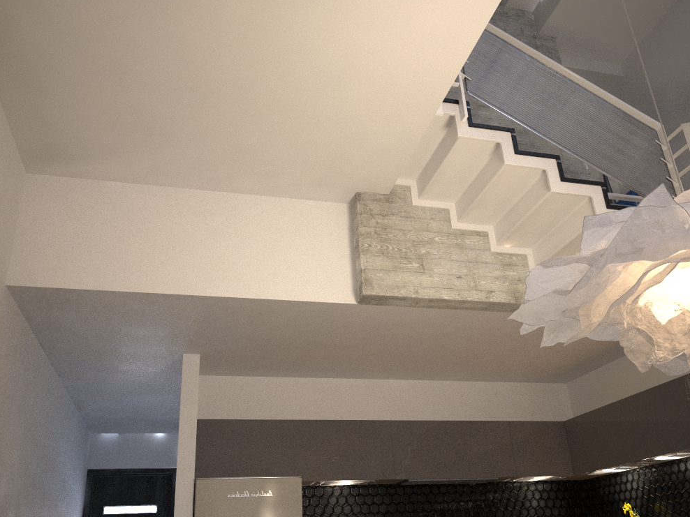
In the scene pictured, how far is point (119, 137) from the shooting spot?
12.8 ft

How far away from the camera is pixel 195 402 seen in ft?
16.3

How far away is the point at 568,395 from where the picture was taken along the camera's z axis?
6607 millimetres

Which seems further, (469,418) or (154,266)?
(469,418)

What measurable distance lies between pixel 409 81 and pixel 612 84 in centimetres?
367

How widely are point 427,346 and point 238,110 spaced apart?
2.62 m

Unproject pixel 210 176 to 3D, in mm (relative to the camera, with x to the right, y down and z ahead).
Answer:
(-929, -562, 4310)

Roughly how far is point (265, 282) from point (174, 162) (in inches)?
39.3

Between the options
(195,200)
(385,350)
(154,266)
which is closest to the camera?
(154,266)

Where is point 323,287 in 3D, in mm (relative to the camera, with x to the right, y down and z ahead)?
(-155, 207, 4340)

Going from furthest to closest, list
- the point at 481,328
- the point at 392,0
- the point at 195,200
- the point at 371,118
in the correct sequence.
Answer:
1. the point at 481,328
2. the point at 195,200
3. the point at 371,118
4. the point at 392,0

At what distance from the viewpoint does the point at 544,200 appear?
4084 mm

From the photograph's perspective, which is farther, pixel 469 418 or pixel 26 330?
pixel 469 418

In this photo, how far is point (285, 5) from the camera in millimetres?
3067

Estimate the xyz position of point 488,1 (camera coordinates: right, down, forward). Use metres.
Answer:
(0.70, -1.26, 3.11)

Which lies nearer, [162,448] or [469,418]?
[469,418]

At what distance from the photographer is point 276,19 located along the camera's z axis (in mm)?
3140

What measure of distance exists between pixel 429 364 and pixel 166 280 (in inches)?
108

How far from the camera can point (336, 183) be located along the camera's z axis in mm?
4464

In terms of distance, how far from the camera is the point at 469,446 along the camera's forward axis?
224 inches

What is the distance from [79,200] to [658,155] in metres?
3.91

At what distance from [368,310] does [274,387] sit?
5.97ft

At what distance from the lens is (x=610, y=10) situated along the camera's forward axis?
5.67m
